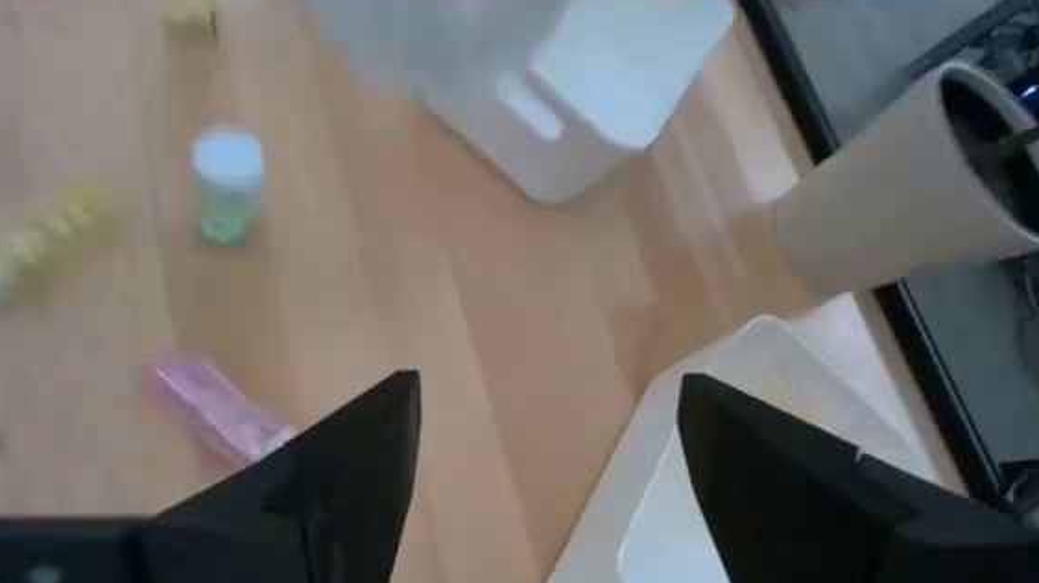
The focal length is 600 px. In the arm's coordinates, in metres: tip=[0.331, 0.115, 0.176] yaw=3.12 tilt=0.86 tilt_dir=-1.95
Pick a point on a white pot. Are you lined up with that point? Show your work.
White pot: pixel (892, 213)
Going straight down, the gripper lands at: (357, 520)
Gap right in the image ~ 0.308 m
Gap up in the image ~ 0.194 m
Image right, in the arm's axes = (cos(yaw), sin(yaw)) = (cos(3.12), sin(3.12)) = (-1.000, 0.022)
Image up, in the arm's axes = (-sin(yaw), cos(yaw)) = (-0.022, -1.000)
Move = gap right * image right + gap up * image up = 0.308 * (-1.000, 0.022) + 0.194 * (-0.022, -1.000) = (-0.312, -0.187) m
Goal = tip + move = (0.331, 0.115) + (-0.312, -0.187) = (0.019, -0.072) m
Distance to move = sqrt((-0.312)**2 + (-0.187)**2) = 0.364 m
Lined up (within 0.02 m)? 0.364 >= 0.02, so no
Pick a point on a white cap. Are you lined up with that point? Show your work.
White cap: pixel (227, 150)
Going straight down, the gripper lands at: (357, 520)
Gap right in the image ~ -0.079 m
Gap up in the image ~ 0.132 m
Image right, in the arm's axes = (cos(yaw), sin(yaw)) = (cos(3.12), sin(3.12)) = (-1.000, 0.022)
Image up, in the arm's axes = (-sin(yaw), cos(yaw)) = (-0.022, -1.000)
Move = gap right * image right + gap up * image up = -0.079 * (-1.000, 0.022) + 0.132 * (-0.022, -1.000) = (0.076, -0.134) m
Goal = tip + move = (0.331, 0.115) + (0.076, -0.134) = (0.407, -0.019) m
Distance to move = sqrt(0.076**2 + (-0.134)**2) = 0.154 m
Lined up (within 0.02 m)? 0.154 >= 0.02, so no
